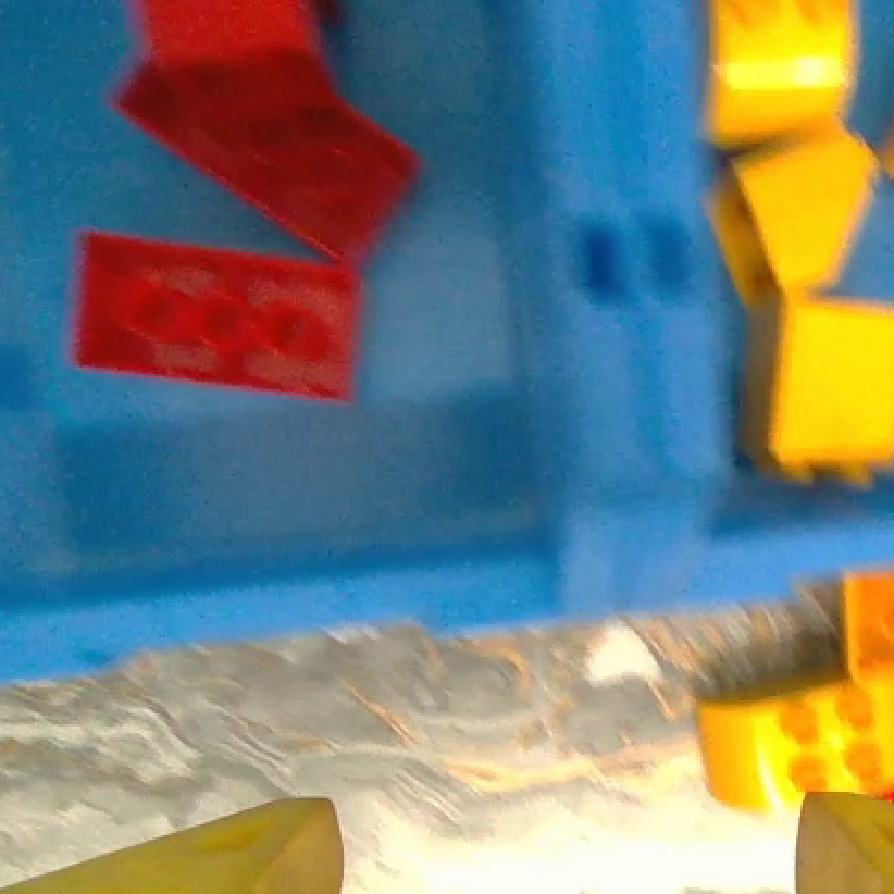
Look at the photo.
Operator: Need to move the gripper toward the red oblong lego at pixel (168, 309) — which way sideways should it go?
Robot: left
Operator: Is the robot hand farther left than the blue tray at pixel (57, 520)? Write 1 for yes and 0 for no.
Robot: 0
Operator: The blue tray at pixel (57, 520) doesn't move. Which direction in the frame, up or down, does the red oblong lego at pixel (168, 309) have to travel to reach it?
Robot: down
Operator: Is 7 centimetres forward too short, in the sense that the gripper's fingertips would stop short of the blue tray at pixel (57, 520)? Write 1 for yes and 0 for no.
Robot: 1
